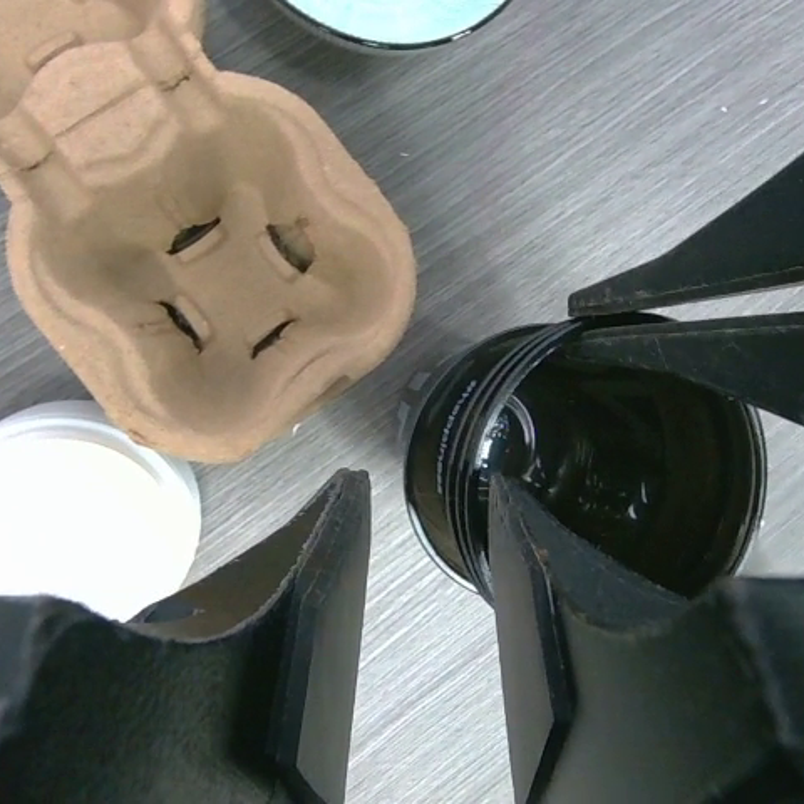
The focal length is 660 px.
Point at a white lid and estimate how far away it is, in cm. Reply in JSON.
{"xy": [51, 503], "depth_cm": 22.9}
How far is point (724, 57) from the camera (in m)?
0.300
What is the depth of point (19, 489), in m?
0.226
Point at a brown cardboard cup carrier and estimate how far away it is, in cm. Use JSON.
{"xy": [211, 260], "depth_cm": 23.3}
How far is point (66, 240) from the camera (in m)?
0.196
